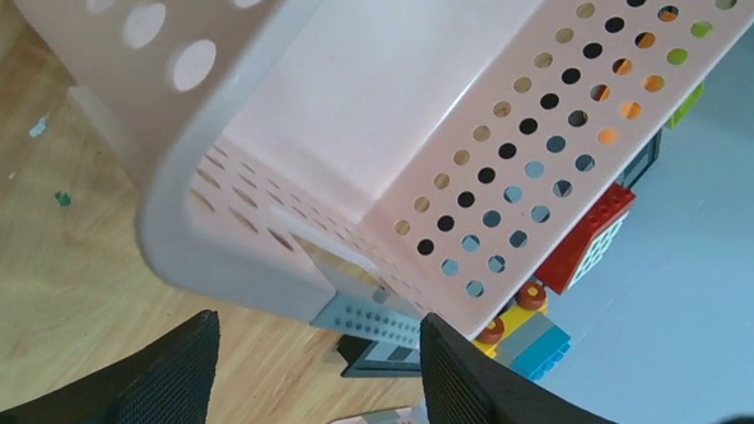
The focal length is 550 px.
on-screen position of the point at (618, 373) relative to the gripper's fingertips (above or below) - Below.
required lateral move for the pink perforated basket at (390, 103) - Right.
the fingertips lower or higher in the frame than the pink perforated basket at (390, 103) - Lower.
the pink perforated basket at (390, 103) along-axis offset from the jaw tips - 0.125 m.
